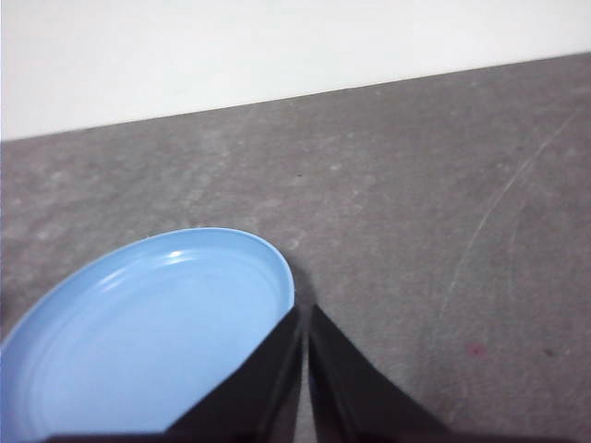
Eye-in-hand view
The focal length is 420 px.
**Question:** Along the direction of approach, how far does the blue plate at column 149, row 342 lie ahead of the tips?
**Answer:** Looks like 0.137 m.

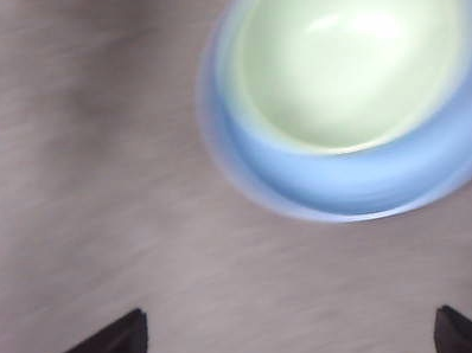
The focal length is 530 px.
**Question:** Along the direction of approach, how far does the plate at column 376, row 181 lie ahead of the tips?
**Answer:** Looks like 0.216 m.

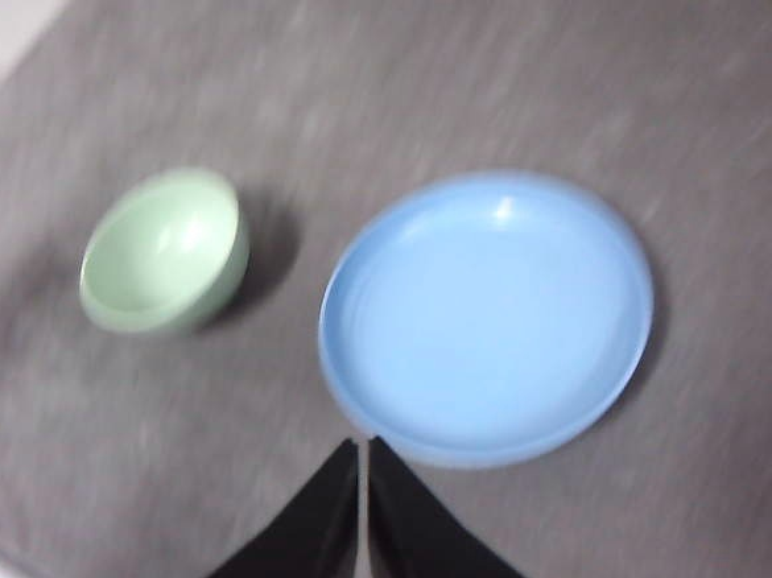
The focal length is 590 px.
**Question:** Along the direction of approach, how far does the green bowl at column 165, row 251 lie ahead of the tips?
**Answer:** Looks like 0.388 m.

